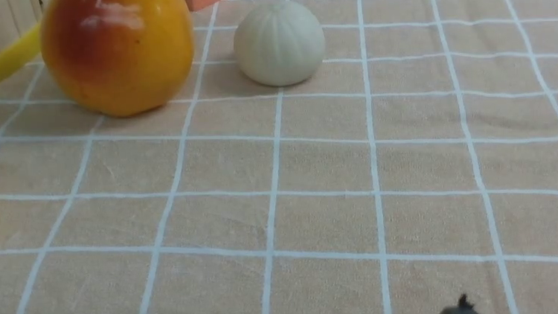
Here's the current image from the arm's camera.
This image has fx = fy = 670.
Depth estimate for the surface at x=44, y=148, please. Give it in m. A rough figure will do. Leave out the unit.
0.35
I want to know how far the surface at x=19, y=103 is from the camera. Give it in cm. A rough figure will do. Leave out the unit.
38
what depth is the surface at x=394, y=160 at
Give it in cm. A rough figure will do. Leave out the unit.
33
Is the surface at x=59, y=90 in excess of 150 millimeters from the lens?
Yep.
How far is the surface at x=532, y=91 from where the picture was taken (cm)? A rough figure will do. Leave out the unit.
36
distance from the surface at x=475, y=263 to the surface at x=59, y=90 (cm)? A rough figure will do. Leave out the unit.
25
